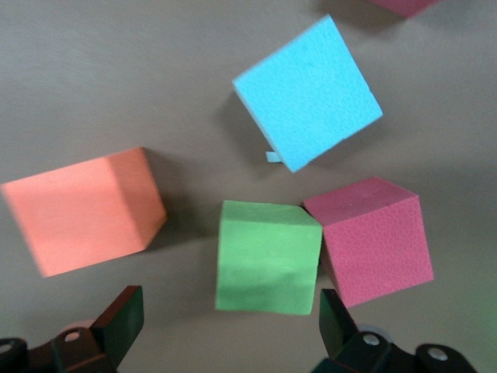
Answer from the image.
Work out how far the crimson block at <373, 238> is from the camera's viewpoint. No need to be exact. 18 cm.
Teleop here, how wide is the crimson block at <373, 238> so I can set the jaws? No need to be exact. 6 cm.
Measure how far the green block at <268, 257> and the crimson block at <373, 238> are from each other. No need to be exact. 6 cm.
